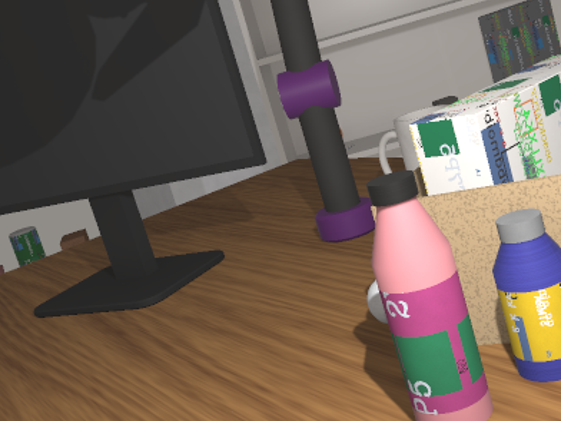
Tell which is farther away: the monitor at (80, 93) or the bottle at (538, 299). Answer: monitor
If you measured from the camera, would the spot at pixel (461, 112) or the spot at pixel (464, 341) be closer? Answer: spot at pixel (464, 341)
Which is closest to the camera between the spot at pixel (415, 264) and the spot at pixel (63, 30)? Answer: spot at pixel (415, 264)
Would you say the spot at pixel (391, 305) or the spot at pixel (65, 46) is farther from the camera? Answer: spot at pixel (65, 46)
please estimate depth for the spot at pixel (158, 259)
[inches] Digits only. Answer: 47.6
